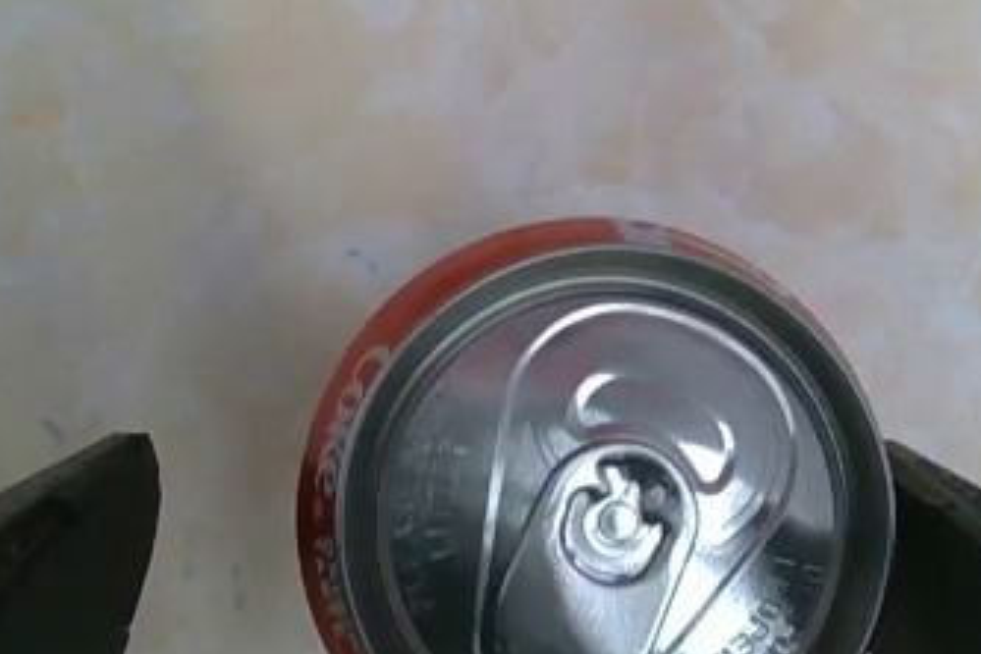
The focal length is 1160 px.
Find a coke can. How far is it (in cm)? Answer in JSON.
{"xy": [593, 517], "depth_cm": 11.0}
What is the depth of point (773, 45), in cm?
23.8
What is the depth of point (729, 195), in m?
0.233
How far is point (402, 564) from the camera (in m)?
0.111
